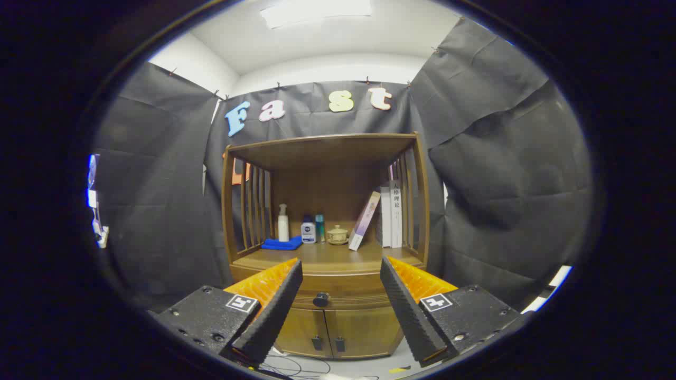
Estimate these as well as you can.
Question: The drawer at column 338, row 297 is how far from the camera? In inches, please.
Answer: Roughly 14.2 in.

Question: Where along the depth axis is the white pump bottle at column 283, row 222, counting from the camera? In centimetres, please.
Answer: Close to 68.4 cm.

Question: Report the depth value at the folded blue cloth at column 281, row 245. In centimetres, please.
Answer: Roughly 57.9 cm.

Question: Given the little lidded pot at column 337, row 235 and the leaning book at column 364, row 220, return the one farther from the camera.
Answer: I think the little lidded pot.

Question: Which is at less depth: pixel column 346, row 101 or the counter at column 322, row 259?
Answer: The counter at column 322, row 259 is in front.

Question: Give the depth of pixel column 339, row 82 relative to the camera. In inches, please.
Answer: Estimated at 49.1 in.

